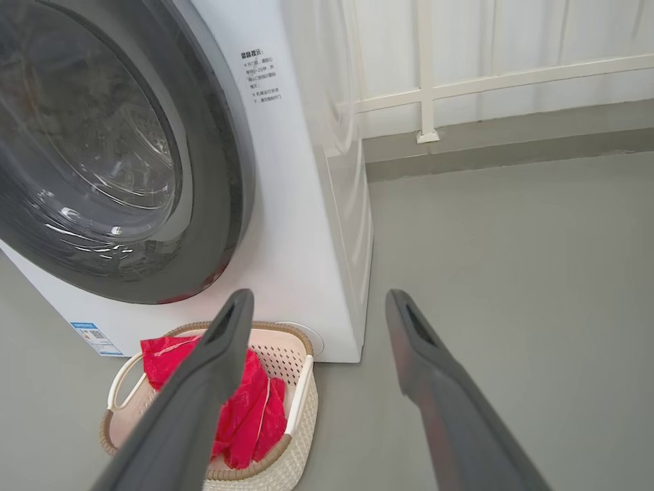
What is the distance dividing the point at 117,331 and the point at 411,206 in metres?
0.85

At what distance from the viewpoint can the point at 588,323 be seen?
60.6cm

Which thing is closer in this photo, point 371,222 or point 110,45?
point 110,45

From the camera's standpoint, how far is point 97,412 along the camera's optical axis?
24.88 inches

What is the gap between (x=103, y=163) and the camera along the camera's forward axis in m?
0.47

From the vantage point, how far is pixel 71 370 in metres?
0.75

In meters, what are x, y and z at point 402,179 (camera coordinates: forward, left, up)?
(1.242, -0.267, 0.234)

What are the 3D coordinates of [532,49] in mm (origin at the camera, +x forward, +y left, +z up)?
(1155, -665, 637)

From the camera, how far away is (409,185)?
1.19 m

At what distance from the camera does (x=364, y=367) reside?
612mm

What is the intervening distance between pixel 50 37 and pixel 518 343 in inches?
31.12

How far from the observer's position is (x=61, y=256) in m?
0.50

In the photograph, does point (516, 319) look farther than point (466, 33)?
No

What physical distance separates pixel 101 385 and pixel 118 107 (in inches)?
24.16

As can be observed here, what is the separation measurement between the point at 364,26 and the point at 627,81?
931 millimetres

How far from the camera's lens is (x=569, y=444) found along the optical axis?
45.1 cm

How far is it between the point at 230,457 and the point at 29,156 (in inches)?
21.47

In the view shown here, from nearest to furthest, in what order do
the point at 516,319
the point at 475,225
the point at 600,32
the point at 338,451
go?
1. the point at 338,451
2. the point at 516,319
3. the point at 475,225
4. the point at 600,32

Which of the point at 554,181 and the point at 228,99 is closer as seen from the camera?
the point at 228,99

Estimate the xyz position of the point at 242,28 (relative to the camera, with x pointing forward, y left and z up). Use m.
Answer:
(0.325, 0.081, 0.204)

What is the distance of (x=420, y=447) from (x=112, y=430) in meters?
0.45

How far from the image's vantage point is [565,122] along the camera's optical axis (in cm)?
119.1

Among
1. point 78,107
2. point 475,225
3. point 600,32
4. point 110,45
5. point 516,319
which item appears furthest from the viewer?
point 600,32
